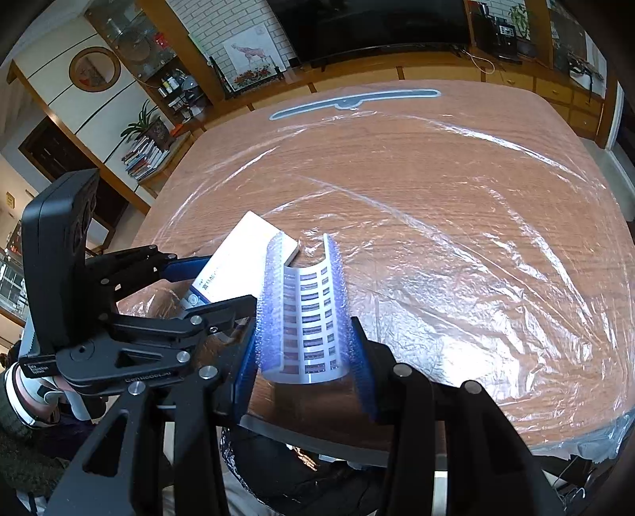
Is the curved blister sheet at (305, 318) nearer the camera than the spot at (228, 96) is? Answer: yes
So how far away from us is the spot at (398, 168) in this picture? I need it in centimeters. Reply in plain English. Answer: Seen from the camera, the spot at (398, 168) lies at a depth of 20.3 centimetres.
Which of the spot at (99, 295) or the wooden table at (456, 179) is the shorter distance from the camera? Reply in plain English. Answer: Between the wooden table at (456, 179) and the spot at (99, 295), the nearer to the camera turns out to be the spot at (99, 295).
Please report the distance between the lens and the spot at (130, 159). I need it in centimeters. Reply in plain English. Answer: In camera coordinates, the spot at (130, 159) has a depth of 132.7 centimetres.
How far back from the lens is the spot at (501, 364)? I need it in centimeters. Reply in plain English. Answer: Looking through the camera, the spot at (501, 364) is about 10.5 centimetres away.
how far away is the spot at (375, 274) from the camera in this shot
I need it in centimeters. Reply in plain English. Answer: The spot at (375, 274) has a depth from the camera of 16.6 centimetres.
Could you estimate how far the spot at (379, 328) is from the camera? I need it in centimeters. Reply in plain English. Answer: In camera coordinates, the spot at (379, 328) has a depth of 14.8 centimetres.
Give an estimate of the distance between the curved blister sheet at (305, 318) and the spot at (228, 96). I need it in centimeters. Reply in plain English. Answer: Going straight from the curved blister sheet at (305, 318) to the spot at (228, 96) covers 219.7 centimetres.
